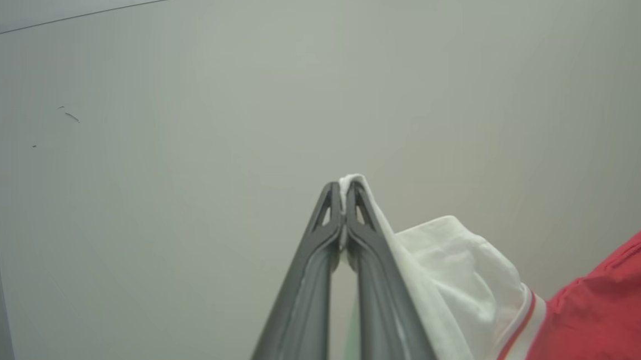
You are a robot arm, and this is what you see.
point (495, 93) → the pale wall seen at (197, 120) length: 498 mm
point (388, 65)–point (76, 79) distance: 529 mm
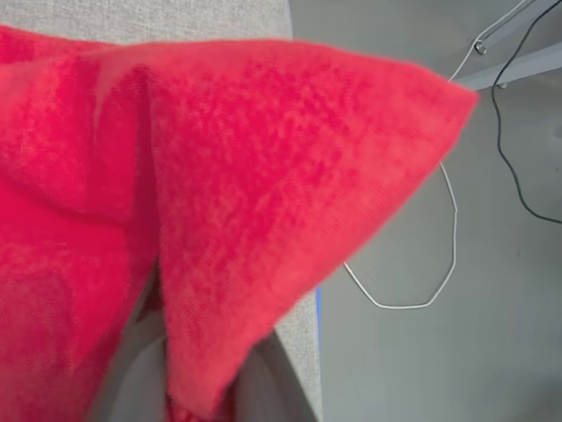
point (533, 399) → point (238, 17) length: 1192 mm
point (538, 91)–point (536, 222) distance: 356 mm
